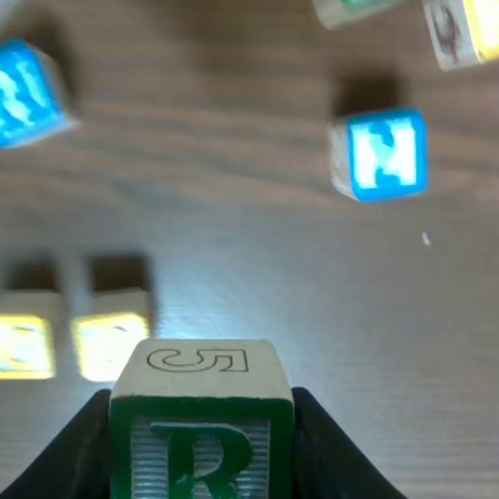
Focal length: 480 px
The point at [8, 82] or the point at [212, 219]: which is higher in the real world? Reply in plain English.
The point at [8, 82] is higher.
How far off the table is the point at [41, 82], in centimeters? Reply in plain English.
Its height is 3.0 cm.
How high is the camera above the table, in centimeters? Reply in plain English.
The camera is at 22.2 cm.
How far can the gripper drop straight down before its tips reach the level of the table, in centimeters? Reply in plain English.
The tips are 13.8 cm up.
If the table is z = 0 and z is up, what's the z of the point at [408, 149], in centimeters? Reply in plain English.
It's 3.0 cm up.
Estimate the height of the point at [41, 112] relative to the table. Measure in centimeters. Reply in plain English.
Its height is 3.0 cm.
